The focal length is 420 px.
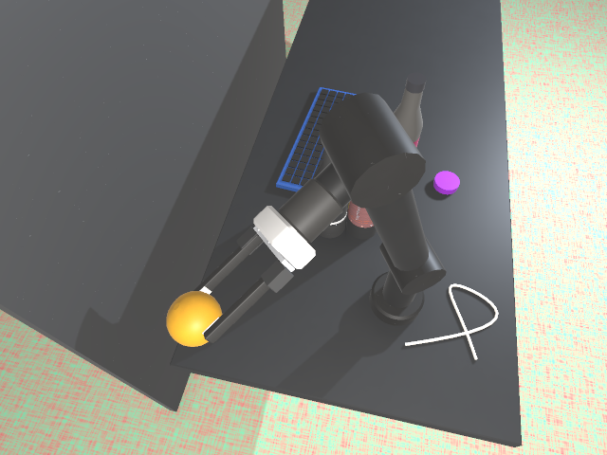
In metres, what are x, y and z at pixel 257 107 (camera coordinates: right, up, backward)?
(-0.158, 0.412, -1.449)

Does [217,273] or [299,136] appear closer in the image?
[217,273]

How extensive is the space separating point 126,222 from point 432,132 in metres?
0.654

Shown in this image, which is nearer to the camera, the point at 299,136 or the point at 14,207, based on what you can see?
the point at 14,207

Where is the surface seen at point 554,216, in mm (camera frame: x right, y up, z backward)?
(900, 39, -1515)

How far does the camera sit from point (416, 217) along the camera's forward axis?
0.446 metres

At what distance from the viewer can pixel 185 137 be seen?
943 millimetres

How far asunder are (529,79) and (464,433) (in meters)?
1.807

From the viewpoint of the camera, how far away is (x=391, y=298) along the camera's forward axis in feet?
2.138

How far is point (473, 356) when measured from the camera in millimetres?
659

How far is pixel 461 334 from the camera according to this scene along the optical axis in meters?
0.676

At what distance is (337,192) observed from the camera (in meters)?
0.488

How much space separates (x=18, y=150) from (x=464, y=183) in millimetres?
744

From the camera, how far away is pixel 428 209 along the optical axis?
0.813m

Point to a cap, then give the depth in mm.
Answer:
(446, 182), 828 mm

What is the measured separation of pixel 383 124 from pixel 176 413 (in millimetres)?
1131

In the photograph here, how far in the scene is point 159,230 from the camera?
90.0 cm
